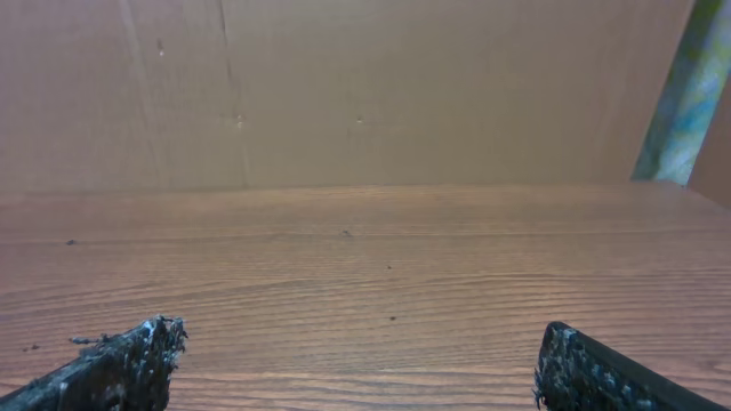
Q: Less than 140 mm between the lens and the spot at pixel (586,325)?
A: no
Q: how far between the spot at pixel (88,82) and the spot at pixel (586,325)
No need to be exact. Reply in plain English.
A: Roughly 725 mm in a straight line.
Q: Can you tell how far the spot at pixel (239,282) is from the camera? No need to be exact. Reply in plain English.
A: The depth is 404 mm.
Q: Guess how far the spot at pixel (525,82) is from the lens. No need to be exact. Reply in plain English.
A: Roughly 566 mm.
Q: What is the depth value of the spot at pixel (334,95)? No need to be exact. Reply in plain English.
A: 573 mm from the camera.
Q: distance from camera to the spot at pixel (370,139)? No need to be exact. Reply in plain English.
A: Around 605 mm.
